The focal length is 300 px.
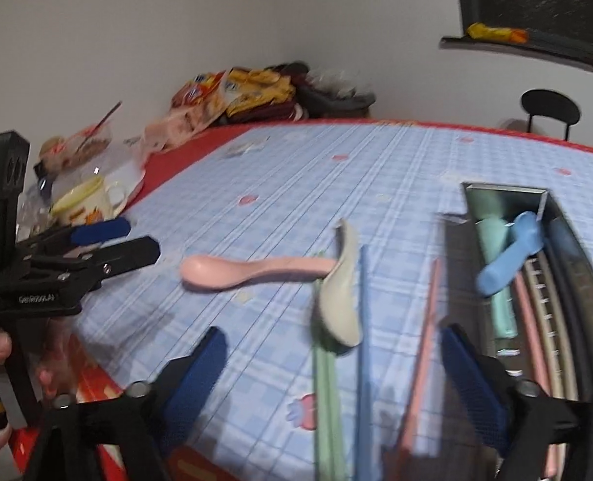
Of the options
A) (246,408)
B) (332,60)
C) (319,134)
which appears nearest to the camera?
(246,408)

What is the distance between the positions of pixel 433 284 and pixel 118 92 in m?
0.91

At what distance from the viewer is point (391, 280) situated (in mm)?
226

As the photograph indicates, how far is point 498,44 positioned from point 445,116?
41.7 cm

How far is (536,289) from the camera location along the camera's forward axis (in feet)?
0.57

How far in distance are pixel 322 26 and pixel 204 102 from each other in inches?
28.69

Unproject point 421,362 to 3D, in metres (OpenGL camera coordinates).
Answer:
(0.074, -0.075, -0.161)

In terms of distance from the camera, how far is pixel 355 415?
0.15m

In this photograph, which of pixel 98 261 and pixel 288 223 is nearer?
pixel 98 261

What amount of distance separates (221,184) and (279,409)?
0.36 metres

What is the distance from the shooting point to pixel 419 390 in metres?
0.15

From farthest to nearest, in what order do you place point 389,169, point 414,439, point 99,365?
point 389,169 > point 99,365 > point 414,439

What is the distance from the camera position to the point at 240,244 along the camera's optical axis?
30.9cm

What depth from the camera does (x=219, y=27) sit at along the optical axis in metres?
0.92

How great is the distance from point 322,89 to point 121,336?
3.529ft

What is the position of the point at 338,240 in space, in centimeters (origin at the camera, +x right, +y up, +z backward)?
(3.9, 0.0, -28.0)

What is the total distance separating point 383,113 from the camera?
1.23m

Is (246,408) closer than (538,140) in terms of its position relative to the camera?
Yes

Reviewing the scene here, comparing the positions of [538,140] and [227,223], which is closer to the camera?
[227,223]

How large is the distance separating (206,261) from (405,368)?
19.1cm

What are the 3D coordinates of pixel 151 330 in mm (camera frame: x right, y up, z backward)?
(-128, -77, -233)

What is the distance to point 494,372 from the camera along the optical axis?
68 millimetres

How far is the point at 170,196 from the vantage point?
1.544ft
